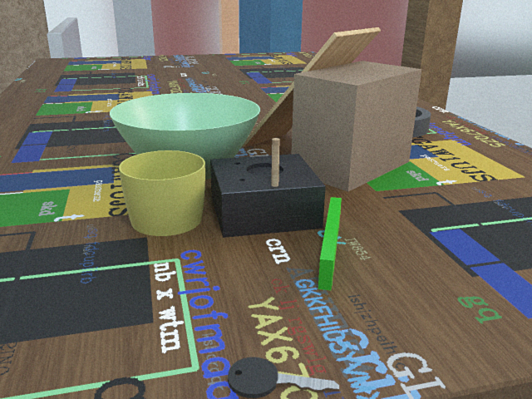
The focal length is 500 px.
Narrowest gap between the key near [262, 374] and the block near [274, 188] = 15 centimetres
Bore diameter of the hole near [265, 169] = 3 centimetres
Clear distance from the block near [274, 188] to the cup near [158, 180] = 1 centimetre
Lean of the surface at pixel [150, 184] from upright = 0°
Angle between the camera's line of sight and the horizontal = 24°
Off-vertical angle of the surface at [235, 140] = 28°
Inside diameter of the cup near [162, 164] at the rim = 7 centimetres
